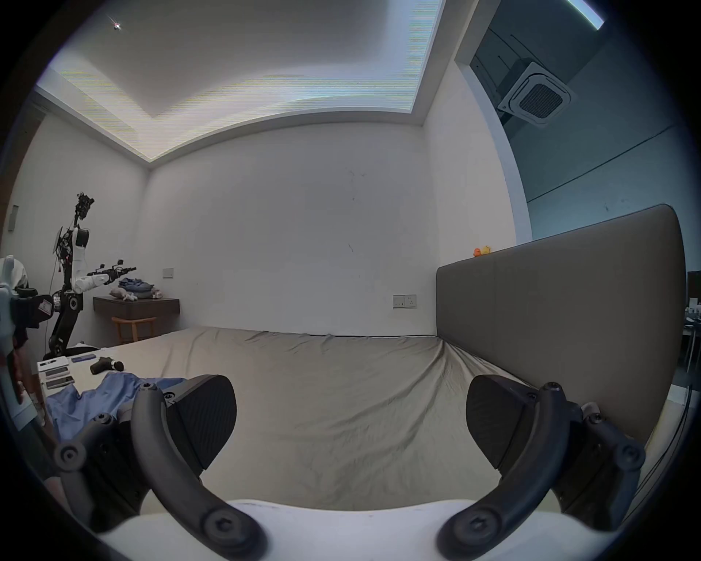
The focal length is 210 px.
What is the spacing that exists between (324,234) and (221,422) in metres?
1.51

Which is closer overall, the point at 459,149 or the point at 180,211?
the point at 459,149

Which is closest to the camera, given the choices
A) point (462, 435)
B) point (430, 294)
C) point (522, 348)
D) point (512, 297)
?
point (462, 435)

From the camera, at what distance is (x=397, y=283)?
4.900 ft

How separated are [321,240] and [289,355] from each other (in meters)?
0.86

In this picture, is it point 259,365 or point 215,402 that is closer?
point 215,402

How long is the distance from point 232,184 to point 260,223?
0.52m

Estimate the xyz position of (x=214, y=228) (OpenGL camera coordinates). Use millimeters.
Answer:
(-1185, 456, -1530)

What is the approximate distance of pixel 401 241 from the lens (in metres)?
1.50

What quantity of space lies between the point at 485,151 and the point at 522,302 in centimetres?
75.8

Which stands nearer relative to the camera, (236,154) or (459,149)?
(459,149)

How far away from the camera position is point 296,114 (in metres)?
1.41

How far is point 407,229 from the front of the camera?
150.8cm

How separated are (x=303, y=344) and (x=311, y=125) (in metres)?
1.87

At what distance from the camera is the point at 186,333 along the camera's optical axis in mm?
1216

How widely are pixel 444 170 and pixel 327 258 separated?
1.09m

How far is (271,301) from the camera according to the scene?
1502 mm

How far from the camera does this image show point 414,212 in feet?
4.96

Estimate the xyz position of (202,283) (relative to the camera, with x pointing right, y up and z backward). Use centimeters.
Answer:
(-129.5, -2.5, -152.0)

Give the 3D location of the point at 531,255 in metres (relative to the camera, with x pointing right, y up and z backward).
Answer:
(0.608, 0.087, -0.519)

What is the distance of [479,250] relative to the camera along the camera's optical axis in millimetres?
923

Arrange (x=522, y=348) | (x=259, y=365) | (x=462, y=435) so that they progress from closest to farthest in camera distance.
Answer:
(x=462, y=435) < (x=522, y=348) < (x=259, y=365)

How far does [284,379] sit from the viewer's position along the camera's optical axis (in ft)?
2.37
